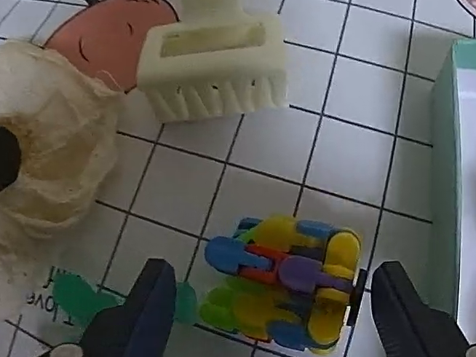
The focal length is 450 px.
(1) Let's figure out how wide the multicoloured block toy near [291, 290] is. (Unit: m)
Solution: approx. 0.039m
